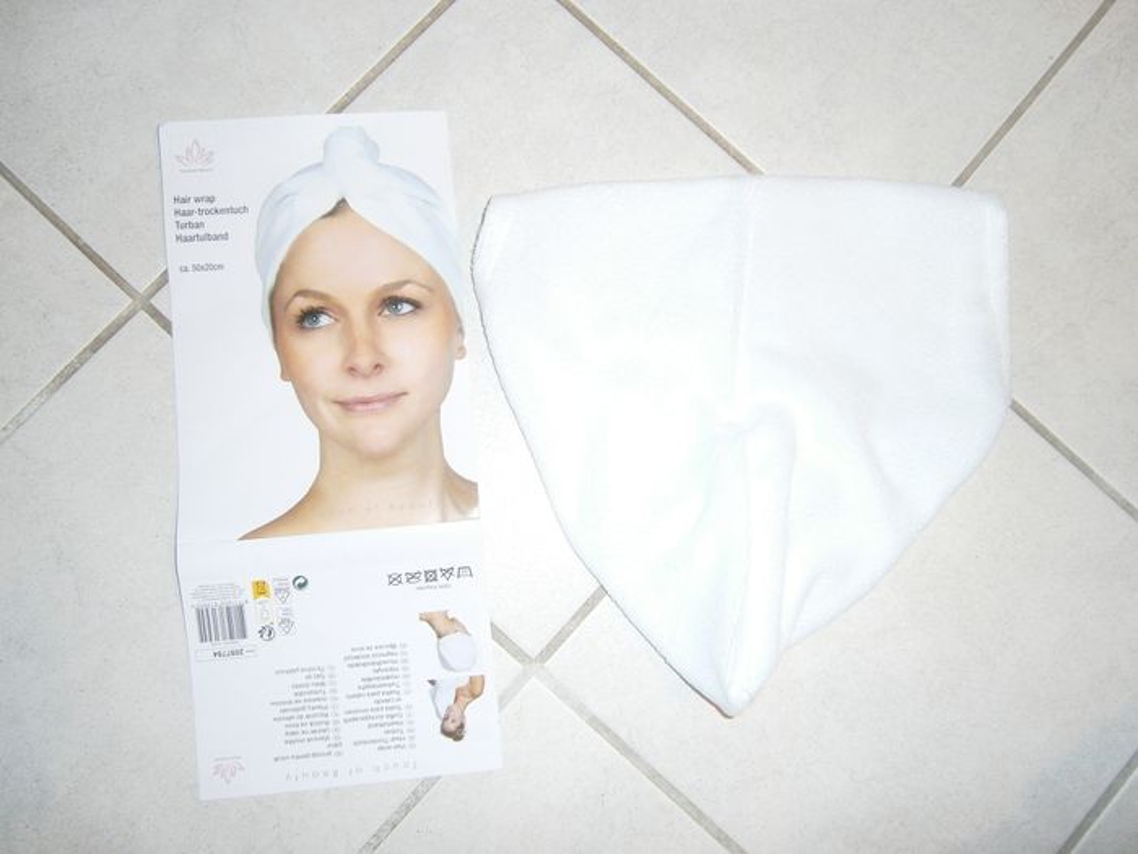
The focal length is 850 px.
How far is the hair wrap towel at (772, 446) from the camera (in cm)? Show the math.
Opposite edges: (480, 325), (1010, 325)
Actual span: about 31.7 cm
Apparent span = 1010 - 480 = 530 px
Depth = focal length * actual span / apparent span = 850 * 31.7 / 530 = 50.8 cm
